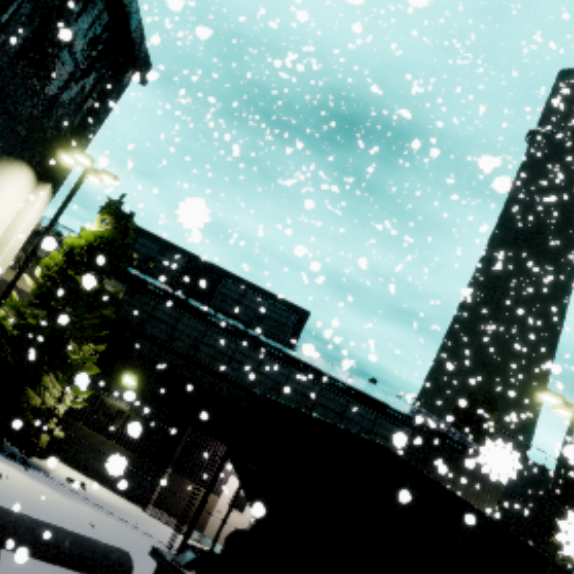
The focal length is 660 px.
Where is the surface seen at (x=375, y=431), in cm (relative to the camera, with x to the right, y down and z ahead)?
(348, 553, 2789)

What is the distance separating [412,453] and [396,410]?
5.65ft

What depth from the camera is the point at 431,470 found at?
2759 centimetres

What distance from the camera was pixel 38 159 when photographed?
960 inches

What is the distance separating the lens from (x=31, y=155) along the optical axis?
23.8 m

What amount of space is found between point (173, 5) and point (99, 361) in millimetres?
22981

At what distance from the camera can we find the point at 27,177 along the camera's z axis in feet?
80.0

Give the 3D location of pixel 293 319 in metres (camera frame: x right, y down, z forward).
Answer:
(0.22, 1.31, 31.70)

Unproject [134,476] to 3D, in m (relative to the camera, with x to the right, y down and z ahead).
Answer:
(-5.98, 7.11, 26.67)

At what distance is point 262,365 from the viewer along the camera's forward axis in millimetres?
28116

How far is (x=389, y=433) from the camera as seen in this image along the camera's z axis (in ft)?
91.6

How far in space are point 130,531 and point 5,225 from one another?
39.2 ft

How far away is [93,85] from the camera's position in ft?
83.8

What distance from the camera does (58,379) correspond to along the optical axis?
22.8 metres

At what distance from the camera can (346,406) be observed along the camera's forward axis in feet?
92.0
